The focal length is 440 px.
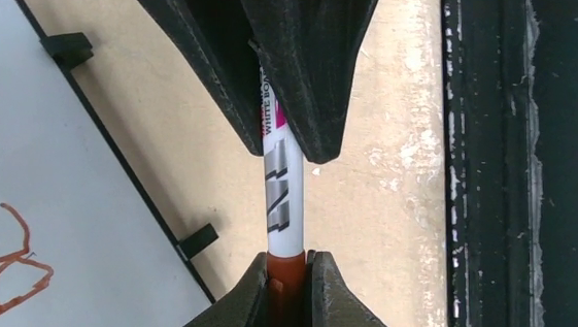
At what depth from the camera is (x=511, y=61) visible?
323mm

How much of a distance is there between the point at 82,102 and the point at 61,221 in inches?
3.40

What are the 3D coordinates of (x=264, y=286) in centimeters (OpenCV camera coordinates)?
(-0.6, 3.0, 10.9)

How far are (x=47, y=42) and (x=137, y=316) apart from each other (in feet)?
0.599

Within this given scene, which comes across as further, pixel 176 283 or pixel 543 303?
pixel 543 303

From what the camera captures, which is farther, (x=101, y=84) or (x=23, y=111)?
(x=101, y=84)

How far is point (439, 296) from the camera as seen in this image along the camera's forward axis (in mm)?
324

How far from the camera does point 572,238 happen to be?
12.39 inches

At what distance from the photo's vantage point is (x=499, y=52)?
324 millimetres

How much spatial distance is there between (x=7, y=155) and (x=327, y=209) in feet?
0.660

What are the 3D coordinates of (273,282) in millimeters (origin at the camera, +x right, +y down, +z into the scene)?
(-4, 31, 116)

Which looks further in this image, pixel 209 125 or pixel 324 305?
pixel 209 125

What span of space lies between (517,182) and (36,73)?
33.7cm

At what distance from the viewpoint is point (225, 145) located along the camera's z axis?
331 mm

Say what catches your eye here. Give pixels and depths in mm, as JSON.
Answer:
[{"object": "orange cap", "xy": [287, 291], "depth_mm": 119}]

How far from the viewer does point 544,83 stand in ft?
1.048

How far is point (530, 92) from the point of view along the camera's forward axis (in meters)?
0.321

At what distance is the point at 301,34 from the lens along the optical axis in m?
0.086
